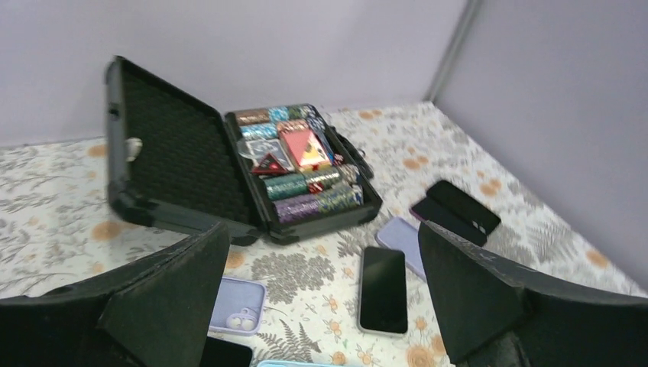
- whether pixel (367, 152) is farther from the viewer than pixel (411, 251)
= Yes
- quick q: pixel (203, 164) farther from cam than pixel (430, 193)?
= No
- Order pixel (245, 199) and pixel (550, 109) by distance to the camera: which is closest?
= pixel (245, 199)
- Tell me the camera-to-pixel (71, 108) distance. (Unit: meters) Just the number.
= 0.611
